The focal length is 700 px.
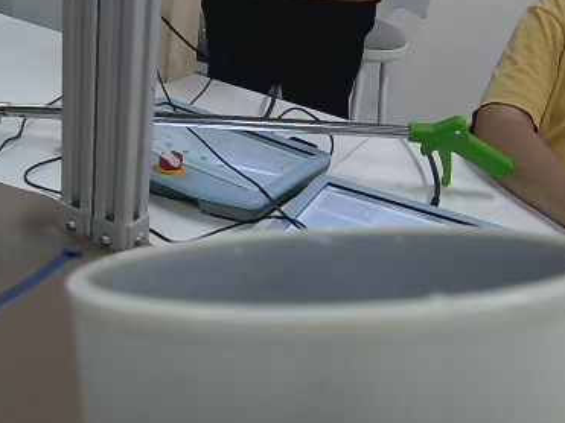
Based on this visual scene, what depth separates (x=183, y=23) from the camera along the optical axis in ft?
4.01

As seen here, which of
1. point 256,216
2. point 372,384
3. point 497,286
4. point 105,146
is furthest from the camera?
point 256,216

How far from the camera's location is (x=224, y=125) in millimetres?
957

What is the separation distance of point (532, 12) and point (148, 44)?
924 mm

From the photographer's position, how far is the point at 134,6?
1.488 feet

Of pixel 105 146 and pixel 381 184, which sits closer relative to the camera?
pixel 105 146

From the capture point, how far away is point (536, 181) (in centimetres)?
97.3

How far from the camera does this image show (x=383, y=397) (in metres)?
0.10

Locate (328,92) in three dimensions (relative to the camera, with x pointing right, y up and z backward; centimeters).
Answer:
(10.5, 27.5, -161.8)

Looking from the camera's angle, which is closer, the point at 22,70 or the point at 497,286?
the point at 497,286

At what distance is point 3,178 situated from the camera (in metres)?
0.84

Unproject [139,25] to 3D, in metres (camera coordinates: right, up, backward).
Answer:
(-0.094, 0.122, -0.461)

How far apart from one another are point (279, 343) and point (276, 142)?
2.920 feet

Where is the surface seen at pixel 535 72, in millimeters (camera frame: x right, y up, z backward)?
(408, 225, -1136)

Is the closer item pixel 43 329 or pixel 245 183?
pixel 43 329

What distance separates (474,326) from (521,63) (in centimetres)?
113.4

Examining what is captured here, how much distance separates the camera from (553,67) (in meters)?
1.15

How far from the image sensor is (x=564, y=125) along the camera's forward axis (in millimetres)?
1126

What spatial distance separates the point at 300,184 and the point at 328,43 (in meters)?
0.76

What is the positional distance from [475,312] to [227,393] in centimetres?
3.9

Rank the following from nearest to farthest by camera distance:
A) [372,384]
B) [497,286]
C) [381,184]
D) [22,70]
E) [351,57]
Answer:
[372,384] < [497,286] < [381,184] < [22,70] < [351,57]

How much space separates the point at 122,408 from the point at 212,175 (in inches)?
29.49

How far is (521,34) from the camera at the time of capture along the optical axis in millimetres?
1191
